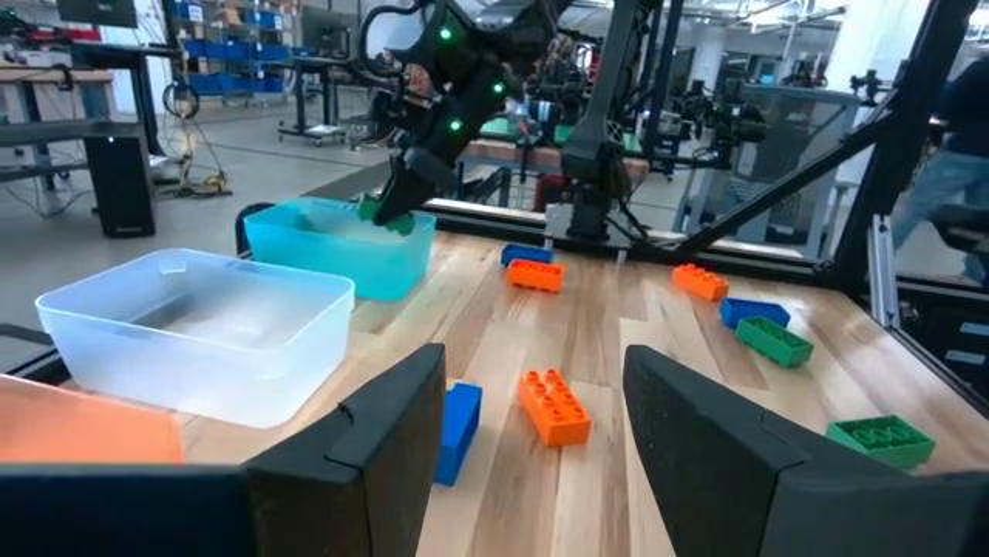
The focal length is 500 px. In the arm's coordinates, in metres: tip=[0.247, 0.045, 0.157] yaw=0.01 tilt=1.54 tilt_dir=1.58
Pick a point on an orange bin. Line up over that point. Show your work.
Orange bin: pixel (64, 426)
Spot straight below the gripper: below the picture
Gap right in the picture ≈ -0.231 m
Gap up in the picture ≈ 0.120 m
Picture right, in the arm's axes = (cos(yaw), sin(yaw)) = (cos(0.01), sin(0.01)) = (1.000, 0.010)
Picture up, in the arm's axes = (-sin(yaw), cos(yaw)) = (-0.010, 1.000)
Move = gap right × picture right + gap up × picture up = -0.231 × (1.000, 0.010) + 0.120 × (-0.010, 1.000) = (-0.232, 0.118) m
New position = tip + move = (0.247, 0.045) + (-0.232, 0.118) = (0.015, 0.163) m
Distance to move = √((-0.232)² + 0.118²) = 0.260 m
Lined up before moving (within 0.02 m)? 0.260 ≥ 0.02, so no
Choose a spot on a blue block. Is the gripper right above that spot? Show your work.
Blue block: pixel (461, 409)
Spot straight below the gripper: below the picture
Gap right in the picture ≈ -0.023 m
Gap up in the picture ≈ 0.182 m
Picture right, in the arm's axes = (cos(yaw), sin(yaw)) = (cos(0.01), sin(0.01)) = (1.000, 0.010)
Picture up, in the arm's axes = (-sin(yaw), cos(yaw)) = (-0.010, 1.000)
Move = gap right × picture right + gap up × picture up = -0.023 × (1.000, 0.010) + 0.182 × (-0.010, 1.000) = (-0.025, 0.182) m
New position = tip + move = (0.247, 0.045) + (-0.025, 0.182) = (0.222, 0.227) m
Distance to move = √((-0.025)² + 0.182²) = 0.184 m
Lined up (within 0.02 m)? 0.184 ≥ 0.02, so no
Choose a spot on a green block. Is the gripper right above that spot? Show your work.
Green block: pixel (884, 438)
Spot straight below the gripper: below the picture
Gap right in the picture ≈ 0.284 m
Gap up in the picture ≈ 0.199 m
Picture right, in the arm's axes = (cos(yaw), sin(yaw)) = (cos(0.01), sin(0.01)) = (1.000, 0.010)
Picture up, in the arm's axes = (-sin(yaw), cos(yaw)) = (-0.010, 1.000)
Move = gap right × picture right + gap up × picture up = 0.284 × (1.000, 0.010) + 0.199 × (-0.010, 1.000) = (0.282, 0.202) m
New position = tip + move = (0.247, 0.045) + (0.282, 0.202) = (0.529, 0.247) m
Distance to move = √(0.282² + 0.202²) = 0.347 m
Lined up (within 0.02 m)? 0.347 ≥ 0.02, so no
